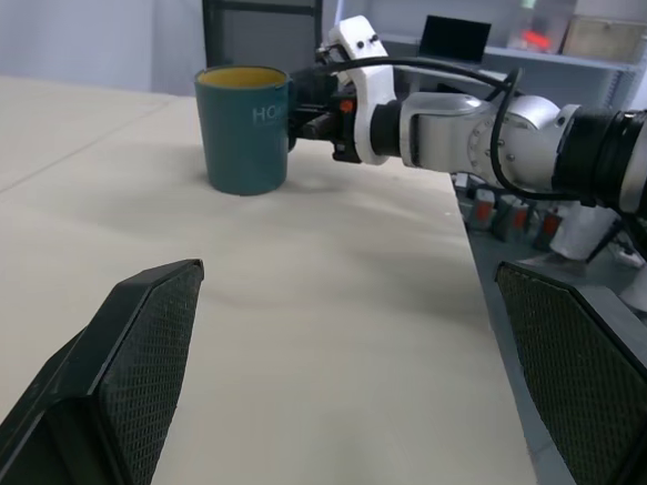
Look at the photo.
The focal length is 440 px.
Operator: camera to pixel (x=326, y=465) distance pls
Robot: 18.1 cm.
Operator: Is the gap between the camera and pixel (x=163, y=301) smaller than 20 cm?
Robot: Yes.
Operator: Does the photo show a mug?
Robot: Yes.
